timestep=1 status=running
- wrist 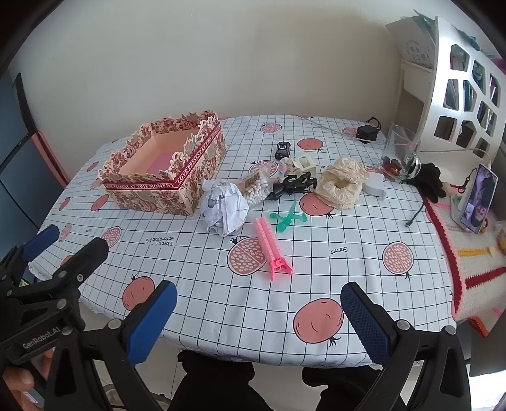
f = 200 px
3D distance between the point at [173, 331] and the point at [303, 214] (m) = 0.29
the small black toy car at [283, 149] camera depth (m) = 0.45
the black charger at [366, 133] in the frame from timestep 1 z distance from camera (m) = 0.47
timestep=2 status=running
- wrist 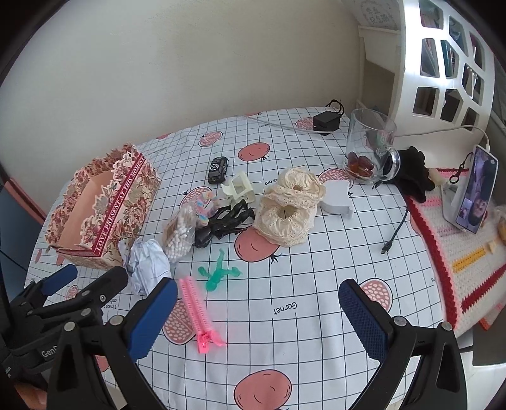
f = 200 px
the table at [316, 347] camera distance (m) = 0.19
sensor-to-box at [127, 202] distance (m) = 0.30
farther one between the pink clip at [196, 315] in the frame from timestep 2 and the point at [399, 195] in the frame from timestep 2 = point at [399, 195] in the frame from timestep 2
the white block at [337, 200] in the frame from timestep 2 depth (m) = 0.27
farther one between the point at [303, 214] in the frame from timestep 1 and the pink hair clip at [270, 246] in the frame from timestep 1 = point at [303, 214] in the frame from timestep 1
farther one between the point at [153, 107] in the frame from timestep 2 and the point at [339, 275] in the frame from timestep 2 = point at [153, 107] in the frame from timestep 2
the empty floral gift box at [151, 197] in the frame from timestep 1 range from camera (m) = 0.35
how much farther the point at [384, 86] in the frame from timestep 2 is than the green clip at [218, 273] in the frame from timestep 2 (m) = 0.17
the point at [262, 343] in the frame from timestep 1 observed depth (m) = 0.21
